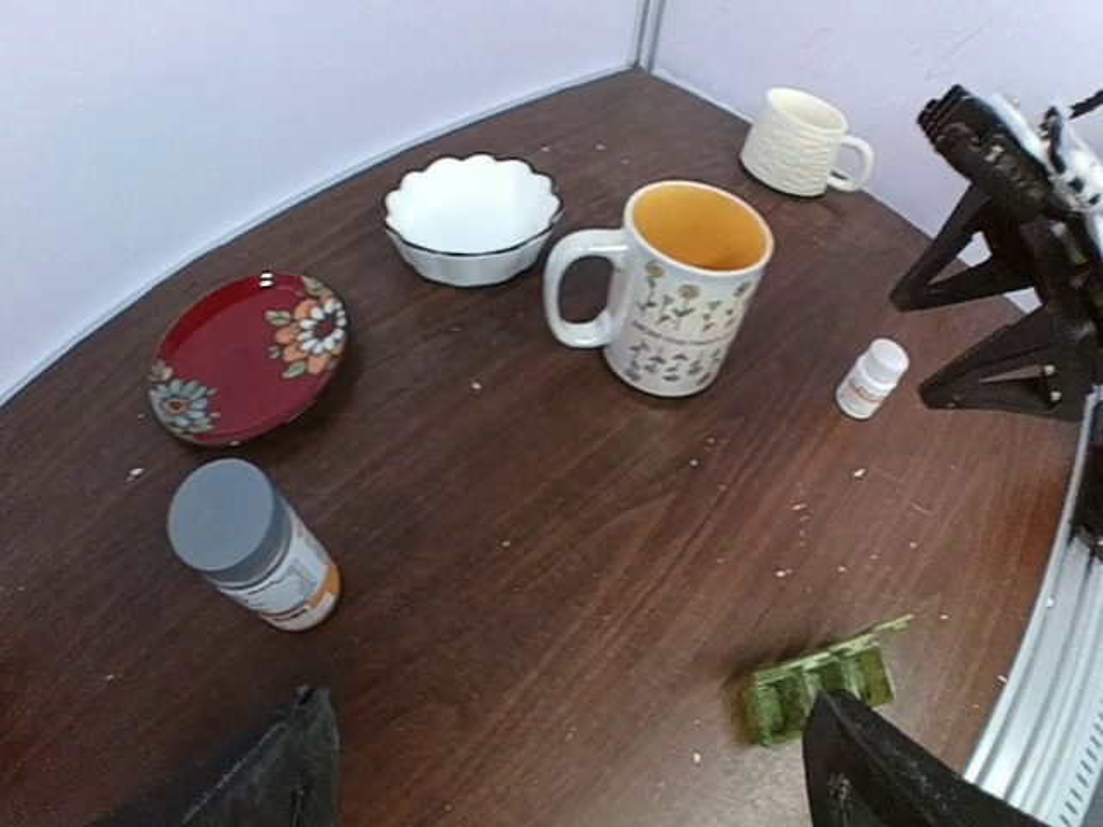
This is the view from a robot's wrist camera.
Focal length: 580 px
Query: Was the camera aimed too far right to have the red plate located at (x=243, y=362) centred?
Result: yes
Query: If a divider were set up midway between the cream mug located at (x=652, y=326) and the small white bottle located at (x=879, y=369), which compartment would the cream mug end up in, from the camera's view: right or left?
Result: left
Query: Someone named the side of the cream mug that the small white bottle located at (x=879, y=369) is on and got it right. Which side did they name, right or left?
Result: right
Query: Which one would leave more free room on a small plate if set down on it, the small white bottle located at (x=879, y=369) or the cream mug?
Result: the small white bottle
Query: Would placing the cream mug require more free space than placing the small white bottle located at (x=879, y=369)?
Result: yes
